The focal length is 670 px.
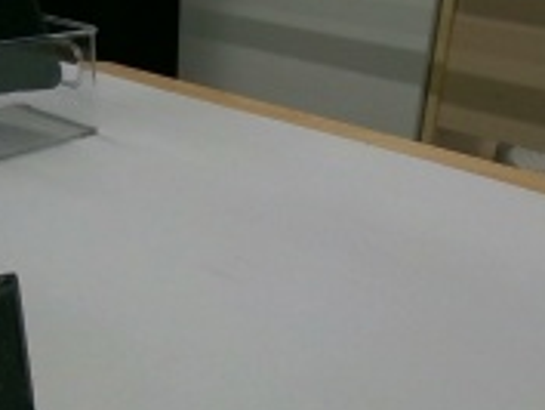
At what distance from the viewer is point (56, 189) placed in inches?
15.67

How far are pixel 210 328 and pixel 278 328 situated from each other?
0.093 ft

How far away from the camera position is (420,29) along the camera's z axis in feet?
4.933

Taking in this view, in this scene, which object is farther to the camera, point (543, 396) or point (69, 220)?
point (69, 220)

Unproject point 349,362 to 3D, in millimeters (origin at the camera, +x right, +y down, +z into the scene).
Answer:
(31, 62, 260)

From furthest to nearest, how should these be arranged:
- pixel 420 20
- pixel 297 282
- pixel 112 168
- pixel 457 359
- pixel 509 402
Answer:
pixel 420 20, pixel 112 168, pixel 297 282, pixel 457 359, pixel 509 402

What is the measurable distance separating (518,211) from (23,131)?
0.318m

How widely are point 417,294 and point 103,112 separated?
327 mm

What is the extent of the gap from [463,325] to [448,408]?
0.058m

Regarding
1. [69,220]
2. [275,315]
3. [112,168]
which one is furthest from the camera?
[112,168]

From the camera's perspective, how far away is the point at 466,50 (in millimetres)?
1486

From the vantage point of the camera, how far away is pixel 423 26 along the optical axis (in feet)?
4.909

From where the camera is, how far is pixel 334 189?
0.418m

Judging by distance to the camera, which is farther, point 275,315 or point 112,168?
point 112,168

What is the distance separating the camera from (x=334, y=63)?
5.418ft

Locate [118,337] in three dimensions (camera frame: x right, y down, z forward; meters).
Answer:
(-0.062, 0.054, 0.268)

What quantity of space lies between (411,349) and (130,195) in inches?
7.87

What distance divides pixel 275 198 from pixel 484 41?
1199 mm

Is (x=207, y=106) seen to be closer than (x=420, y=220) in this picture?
No

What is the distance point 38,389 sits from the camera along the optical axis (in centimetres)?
23.8

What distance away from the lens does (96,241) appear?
341 millimetres

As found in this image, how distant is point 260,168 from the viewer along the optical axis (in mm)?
448

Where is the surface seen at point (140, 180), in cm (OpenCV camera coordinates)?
(-8.1, -1.4, 41.7)
